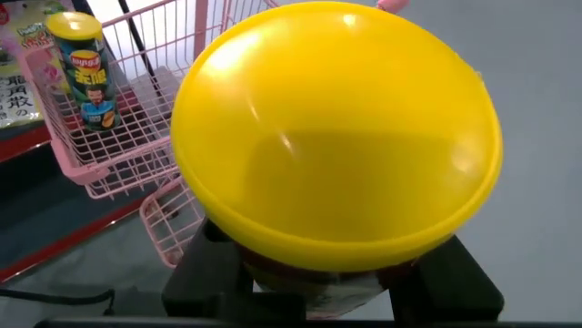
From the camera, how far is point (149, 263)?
39.8 in.
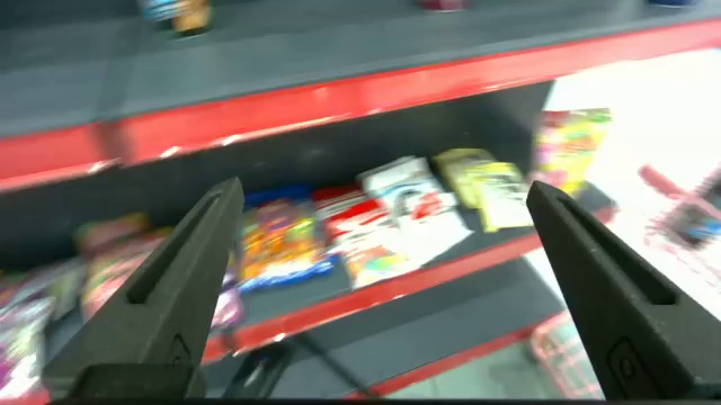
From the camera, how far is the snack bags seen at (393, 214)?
28.7 in.
